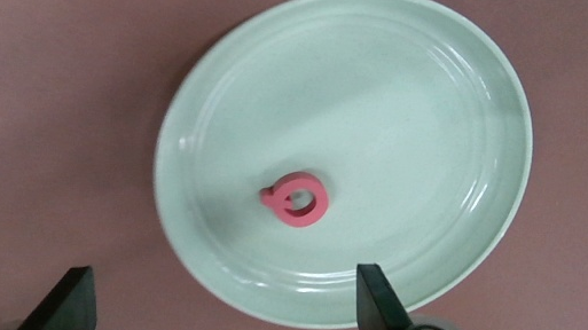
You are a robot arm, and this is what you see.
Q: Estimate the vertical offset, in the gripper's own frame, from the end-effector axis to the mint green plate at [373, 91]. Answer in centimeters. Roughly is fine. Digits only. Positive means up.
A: 6
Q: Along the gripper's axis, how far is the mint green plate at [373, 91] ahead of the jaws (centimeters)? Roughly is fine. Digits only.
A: 8
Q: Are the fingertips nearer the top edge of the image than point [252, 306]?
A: yes
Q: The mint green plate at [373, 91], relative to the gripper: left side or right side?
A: right
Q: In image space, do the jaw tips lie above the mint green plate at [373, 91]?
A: no
